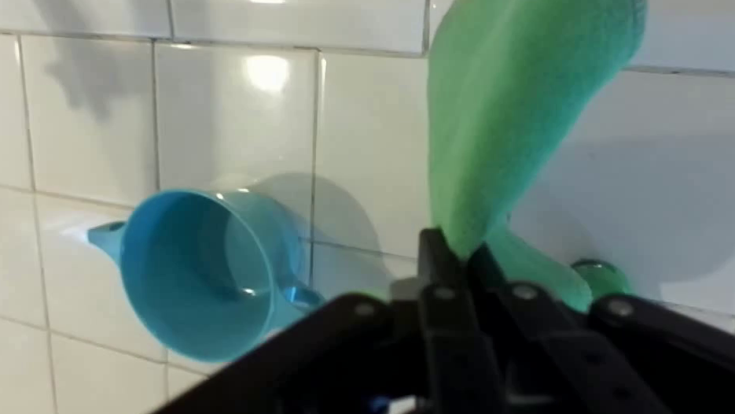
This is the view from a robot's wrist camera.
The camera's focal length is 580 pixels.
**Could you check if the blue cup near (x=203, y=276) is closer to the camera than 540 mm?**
Yes.

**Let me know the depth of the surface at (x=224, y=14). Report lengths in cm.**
Approximately 33.4 cm.

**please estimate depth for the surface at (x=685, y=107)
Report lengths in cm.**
Depth: 26.8 cm.

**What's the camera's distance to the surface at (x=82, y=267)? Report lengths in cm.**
The camera is 42.0 cm from the surface at (x=82, y=267).

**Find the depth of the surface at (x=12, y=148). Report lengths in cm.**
The depth is 41.5 cm.

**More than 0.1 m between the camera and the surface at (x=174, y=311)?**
Yes.

